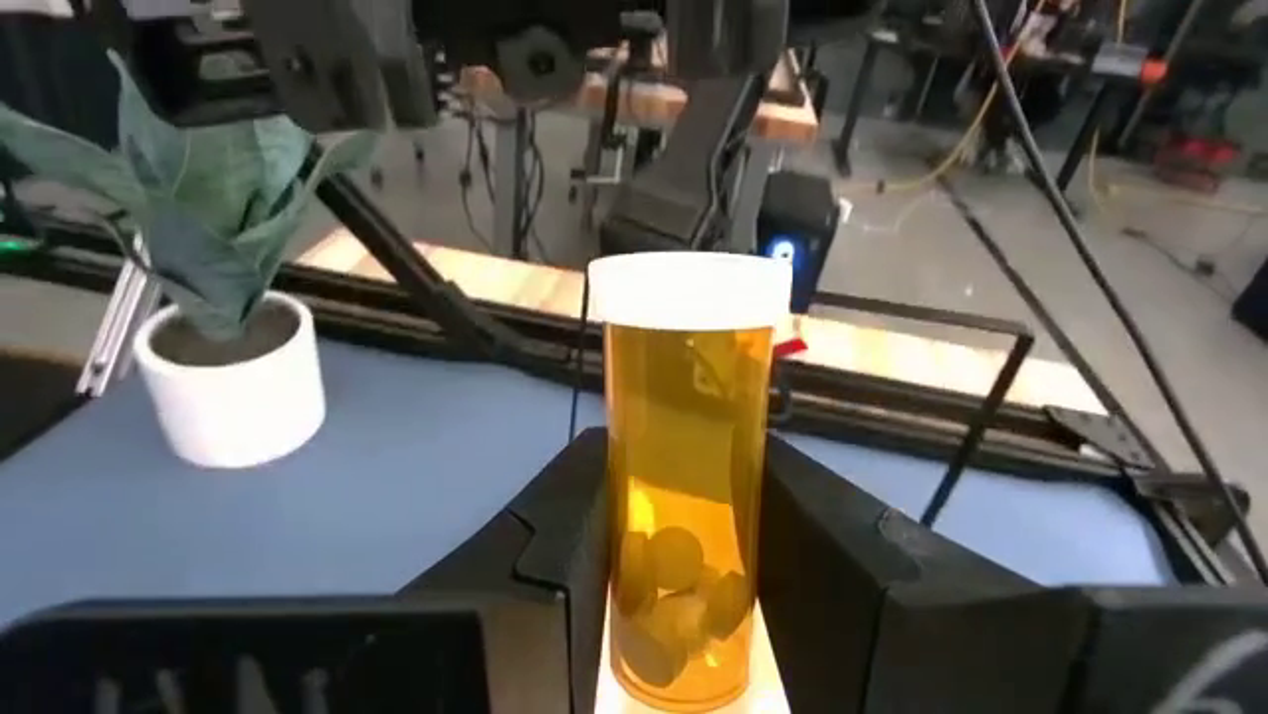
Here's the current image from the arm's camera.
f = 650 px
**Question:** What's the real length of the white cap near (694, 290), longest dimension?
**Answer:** Lengthwise, the white cap near (694, 290) comes in at around 2.5cm.

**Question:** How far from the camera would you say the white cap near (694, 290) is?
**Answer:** The range from the camera to the white cap near (694, 290) is 7.5cm.

